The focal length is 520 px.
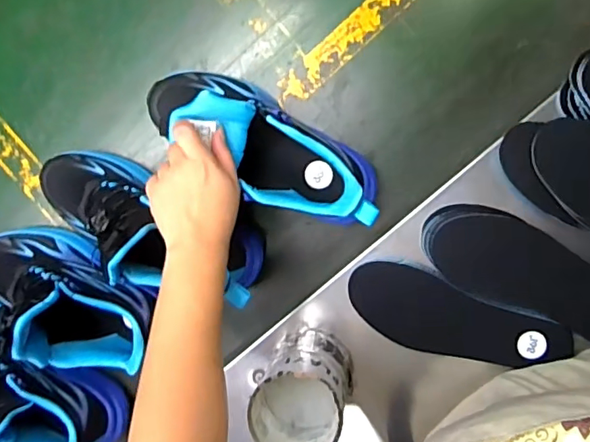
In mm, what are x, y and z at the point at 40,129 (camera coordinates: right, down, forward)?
(-278, -100, 585)

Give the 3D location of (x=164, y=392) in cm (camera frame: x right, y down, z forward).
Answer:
(-9.1, 12.0, 36.7)

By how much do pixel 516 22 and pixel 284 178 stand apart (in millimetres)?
277

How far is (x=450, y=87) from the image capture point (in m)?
0.533

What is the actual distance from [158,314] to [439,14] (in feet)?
1.289

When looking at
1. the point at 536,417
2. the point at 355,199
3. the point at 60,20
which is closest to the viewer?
the point at 536,417

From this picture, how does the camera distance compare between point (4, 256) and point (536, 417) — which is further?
point (4, 256)

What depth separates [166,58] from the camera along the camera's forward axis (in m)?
0.558

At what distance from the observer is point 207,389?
0.373m

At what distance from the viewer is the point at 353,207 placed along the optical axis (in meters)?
0.439

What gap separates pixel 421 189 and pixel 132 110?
0.318m

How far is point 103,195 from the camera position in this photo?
0.506 meters

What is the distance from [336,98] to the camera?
542mm

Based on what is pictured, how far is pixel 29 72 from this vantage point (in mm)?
581

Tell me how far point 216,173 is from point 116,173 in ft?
0.478

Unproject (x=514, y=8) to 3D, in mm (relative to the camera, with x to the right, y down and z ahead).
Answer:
(218, -211, 512)

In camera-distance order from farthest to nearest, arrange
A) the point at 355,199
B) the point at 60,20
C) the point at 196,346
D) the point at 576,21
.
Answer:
the point at 60,20 → the point at 576,21 → the point at 355,199 → the point at 196,346

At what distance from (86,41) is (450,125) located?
1.294 feet

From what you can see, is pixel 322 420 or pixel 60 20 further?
pixel 60 20

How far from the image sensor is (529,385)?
0.459m

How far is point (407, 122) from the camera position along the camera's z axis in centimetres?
54.3

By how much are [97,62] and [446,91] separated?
36.8cm
